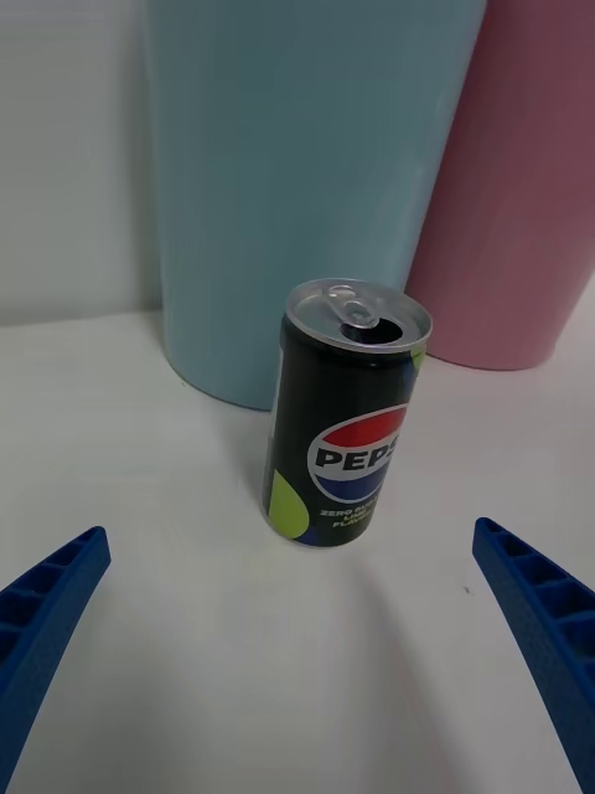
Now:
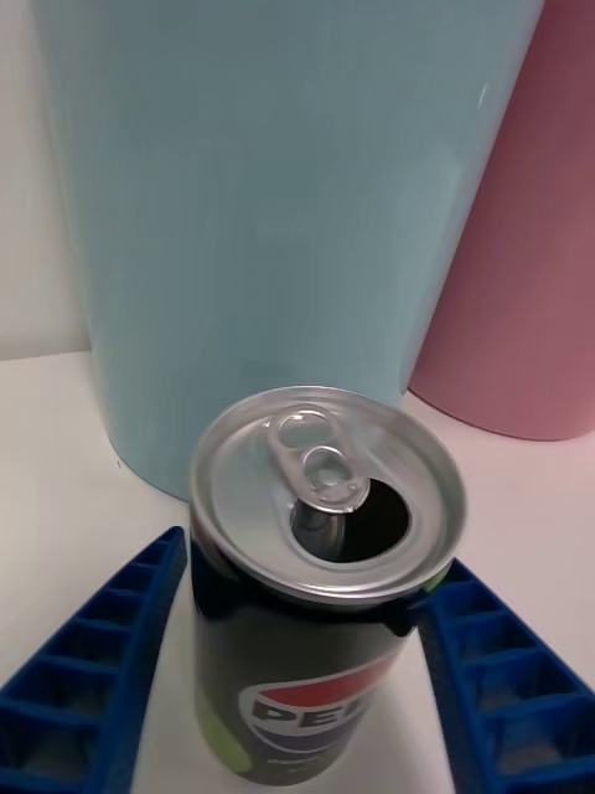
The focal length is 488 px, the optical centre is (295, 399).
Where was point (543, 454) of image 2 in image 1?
[501, 384]
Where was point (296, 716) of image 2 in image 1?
[342, 457]
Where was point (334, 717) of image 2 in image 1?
[360, 465]
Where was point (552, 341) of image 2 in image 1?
[501, 292]
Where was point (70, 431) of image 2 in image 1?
[145, 362]
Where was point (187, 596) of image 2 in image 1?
[247, 457]
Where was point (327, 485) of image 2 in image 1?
[357, 318]
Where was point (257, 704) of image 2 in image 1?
[319, 451]
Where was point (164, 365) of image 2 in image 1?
[232, 295]
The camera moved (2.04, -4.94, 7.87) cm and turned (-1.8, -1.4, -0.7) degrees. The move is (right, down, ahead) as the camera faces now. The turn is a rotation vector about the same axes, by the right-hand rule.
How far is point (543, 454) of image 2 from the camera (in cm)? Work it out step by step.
Match in image 1: (501, 384)
Lens distortion: small
Corrected for the turn = (501, 384) rotated by (1.8, 1.4, 0.7) degrees = (516, 371)
Disparity in y = 371 − 454 = -83 px
Pixels from centre = 371 − 399 = -28 px
Depth = (focal length × move down − pixels from centre × move ahead) ÷ disparity = (488 × (-4.94) − (-28) × 7.87) ÷ (-83) = (-2410.72 − (-220.36)) ÷ (-83) = -2190.36 ÷ (-83) = 26.4 cm
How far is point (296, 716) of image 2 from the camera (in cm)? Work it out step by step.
Match in image 1: (342, 457)
Lens distortion: small
Corrected for the turn = (342, 457) rotated by (1.8, 1.4, 0.7) degrees = (353, 442)
Disparity in y = 442 − 716 = -274 px
Pixels from centre = 442 − 399 = 43 px
Depth = (focal length × move down − pixels from centre × move ahead) ÷ disparity = (488 × (-4.94) − 43 × 7.87) ÷ (-274) = (-2410.72 − 338.41) ÷ (-274) = -2749.13 ÷ (-274) = 10.0 cm
